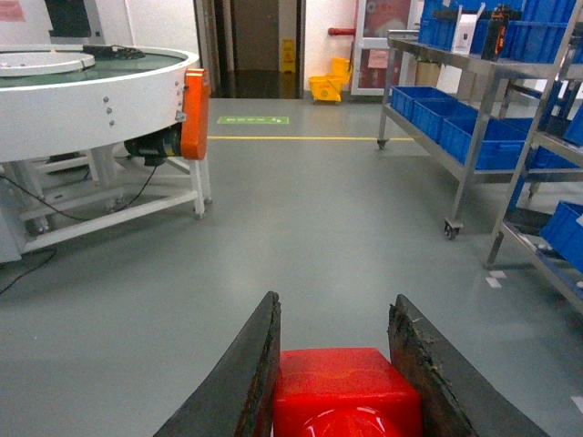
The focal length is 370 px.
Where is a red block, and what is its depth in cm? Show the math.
Location: (346, 391)
Edge pixels: (274, 392), (416, 392)
Span in the image = 416 − 274 = 142 px
Real span ≈ 3.1 cm
Depth = focal length × real span ÷ span in the image = 370 × 3.1 ÷ 142 = 8.1 cm
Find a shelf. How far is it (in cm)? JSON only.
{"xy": [475, 146], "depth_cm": 175.2}
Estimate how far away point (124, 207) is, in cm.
225.7
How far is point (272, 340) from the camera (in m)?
0.084
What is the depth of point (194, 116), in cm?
176.4
